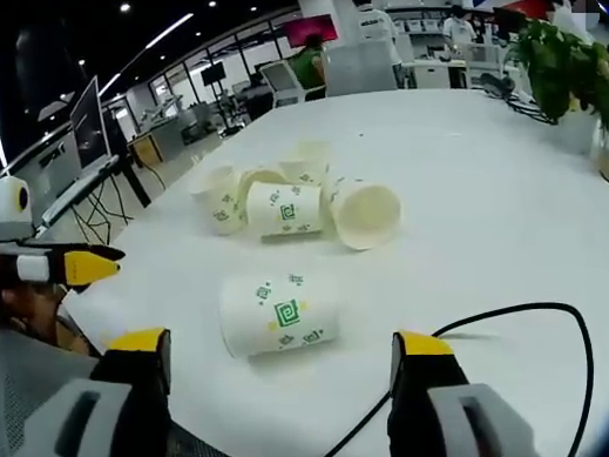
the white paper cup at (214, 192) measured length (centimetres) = 10
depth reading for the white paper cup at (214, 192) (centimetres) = 32
